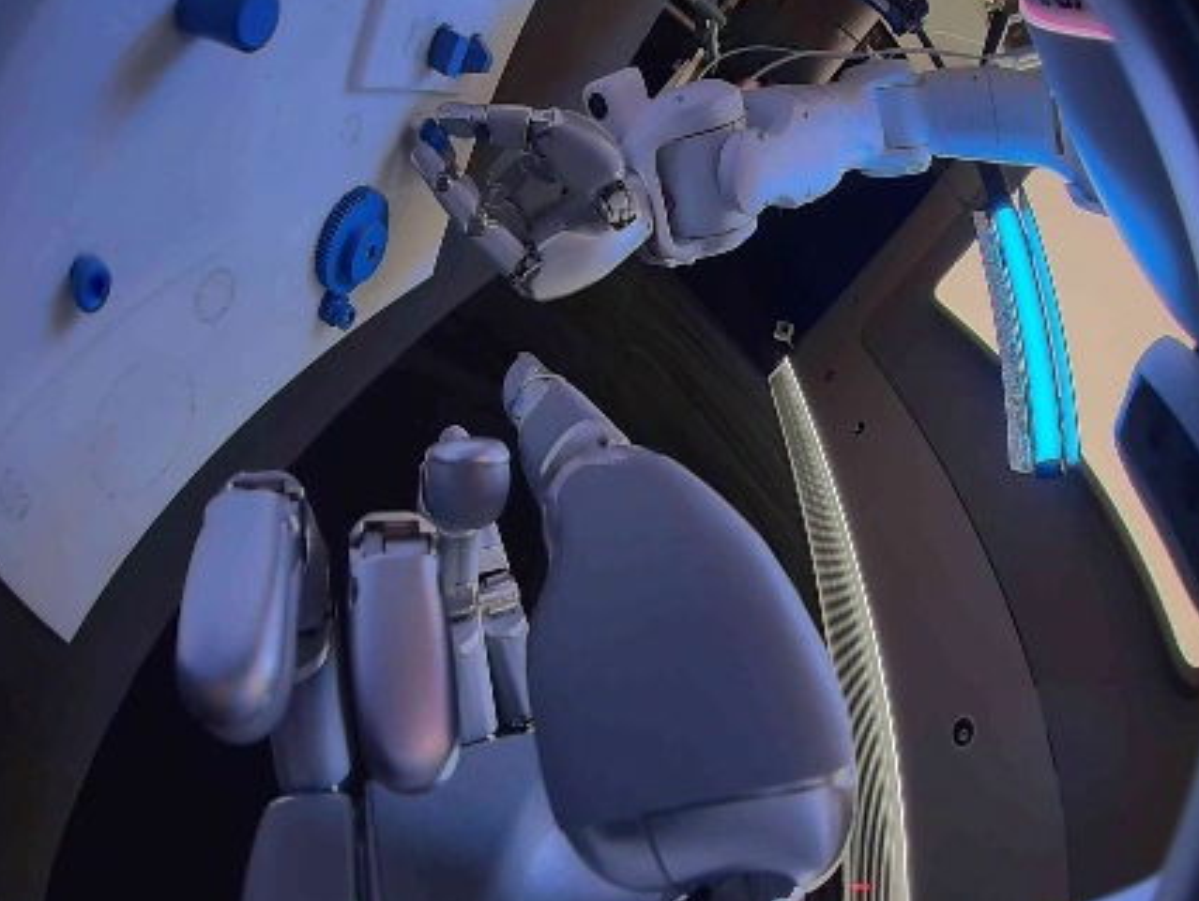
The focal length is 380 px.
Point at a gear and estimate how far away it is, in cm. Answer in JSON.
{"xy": [350, 243], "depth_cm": 19.1}
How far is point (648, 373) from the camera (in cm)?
144.6
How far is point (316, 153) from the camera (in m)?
0.136
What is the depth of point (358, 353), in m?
0.320
